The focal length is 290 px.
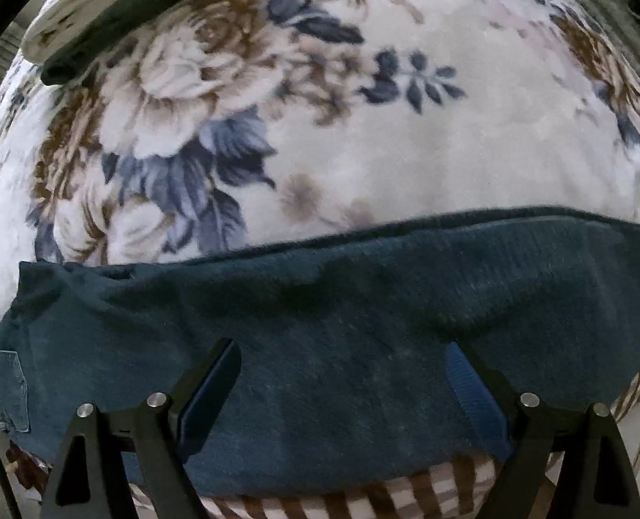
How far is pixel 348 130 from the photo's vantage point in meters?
0.157

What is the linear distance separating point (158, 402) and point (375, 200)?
14.0cm

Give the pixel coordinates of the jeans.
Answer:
[339,326]

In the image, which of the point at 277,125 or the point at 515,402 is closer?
the point at 515,402

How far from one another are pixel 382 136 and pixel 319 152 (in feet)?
0.130

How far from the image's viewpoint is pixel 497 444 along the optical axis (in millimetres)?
57

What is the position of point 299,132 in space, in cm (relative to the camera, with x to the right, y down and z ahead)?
(-1.3, -7.7, 16.0)

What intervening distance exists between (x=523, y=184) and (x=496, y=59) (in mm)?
108

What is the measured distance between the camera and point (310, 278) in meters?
0.144

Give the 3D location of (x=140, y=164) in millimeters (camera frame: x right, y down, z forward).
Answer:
(-133, -69, 170)

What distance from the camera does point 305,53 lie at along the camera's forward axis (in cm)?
16.2

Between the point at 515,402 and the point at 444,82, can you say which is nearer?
the point at 515,402

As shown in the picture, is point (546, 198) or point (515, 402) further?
point (546, 198)

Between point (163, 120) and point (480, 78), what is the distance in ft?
0.768

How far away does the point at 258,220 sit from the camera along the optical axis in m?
0.159

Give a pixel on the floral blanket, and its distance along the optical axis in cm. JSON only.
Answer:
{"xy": [386, 155], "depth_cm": 15.5}

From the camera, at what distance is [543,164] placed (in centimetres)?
14.6

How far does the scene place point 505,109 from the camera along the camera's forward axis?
0.148m

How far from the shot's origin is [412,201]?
15.2cm
